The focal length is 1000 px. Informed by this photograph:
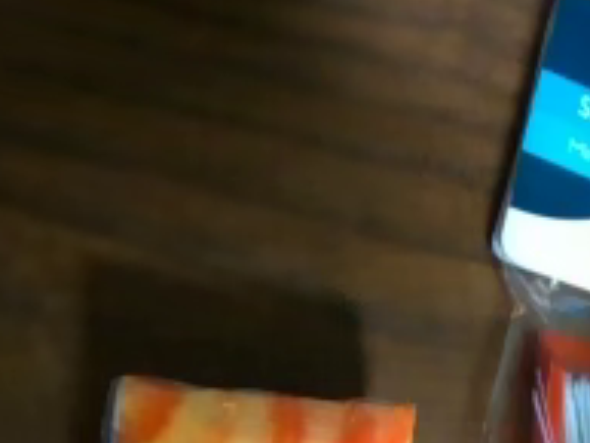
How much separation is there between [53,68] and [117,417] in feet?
0.244

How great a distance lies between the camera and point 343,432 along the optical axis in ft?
0.566

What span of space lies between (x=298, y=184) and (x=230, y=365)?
4.0cm

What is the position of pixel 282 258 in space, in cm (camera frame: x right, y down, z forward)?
(-0.2, 0.8, 21.1)

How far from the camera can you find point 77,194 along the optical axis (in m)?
0.206

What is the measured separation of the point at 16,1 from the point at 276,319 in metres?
0.078

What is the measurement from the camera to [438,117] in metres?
0.225

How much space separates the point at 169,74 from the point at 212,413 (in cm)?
7.6

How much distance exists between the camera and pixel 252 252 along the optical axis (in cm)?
21.0

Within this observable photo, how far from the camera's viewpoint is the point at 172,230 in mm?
208

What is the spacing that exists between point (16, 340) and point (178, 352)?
0.029 m

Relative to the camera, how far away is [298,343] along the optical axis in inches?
8.17

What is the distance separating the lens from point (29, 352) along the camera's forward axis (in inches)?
7.77

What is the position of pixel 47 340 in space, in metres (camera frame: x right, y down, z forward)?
(-0.045, 0.023, 0.198)

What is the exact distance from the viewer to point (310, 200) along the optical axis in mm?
215

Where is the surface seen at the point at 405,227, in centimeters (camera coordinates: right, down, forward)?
(2.4, 0.1, 21.8)

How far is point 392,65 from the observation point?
225 mm

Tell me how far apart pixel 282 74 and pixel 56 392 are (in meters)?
0.079
